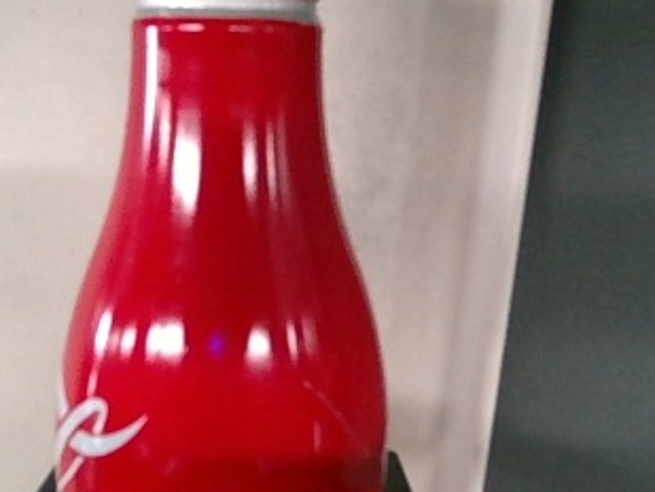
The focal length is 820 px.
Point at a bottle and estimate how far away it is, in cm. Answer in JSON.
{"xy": [221, 412], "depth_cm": 10.6}
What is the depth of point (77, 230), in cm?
19.8
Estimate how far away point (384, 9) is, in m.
0.185
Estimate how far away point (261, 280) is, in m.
0.108
